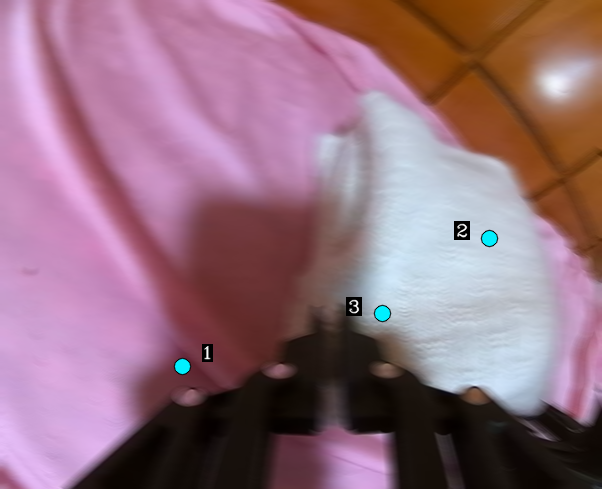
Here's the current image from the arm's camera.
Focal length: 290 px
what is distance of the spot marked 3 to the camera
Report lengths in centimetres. 11.6 cm
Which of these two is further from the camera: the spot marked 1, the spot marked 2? The spot marked 2
